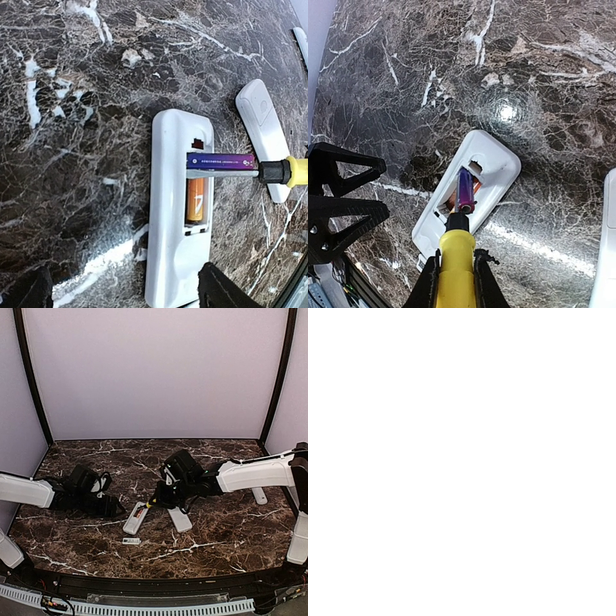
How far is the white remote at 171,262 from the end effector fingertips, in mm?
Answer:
45 mm
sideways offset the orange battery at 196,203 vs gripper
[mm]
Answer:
right by 45 mm
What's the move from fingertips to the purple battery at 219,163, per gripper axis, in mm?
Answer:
right by 56 mm / up by 28 mm / forward by 55 mm
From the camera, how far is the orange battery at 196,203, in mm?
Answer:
141 mm
